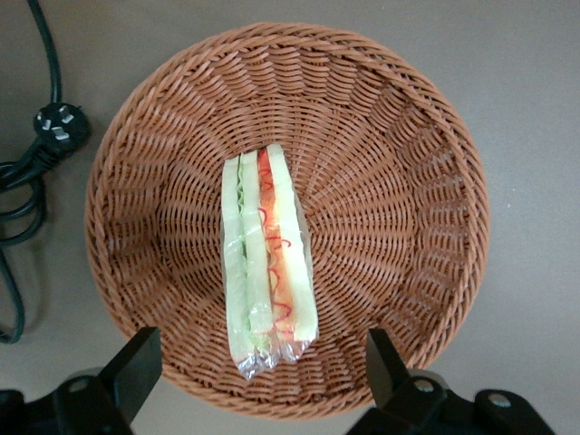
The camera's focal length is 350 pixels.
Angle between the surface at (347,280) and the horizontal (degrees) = 8
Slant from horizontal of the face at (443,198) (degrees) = 63
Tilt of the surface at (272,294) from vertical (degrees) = 47
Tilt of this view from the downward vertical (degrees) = 9
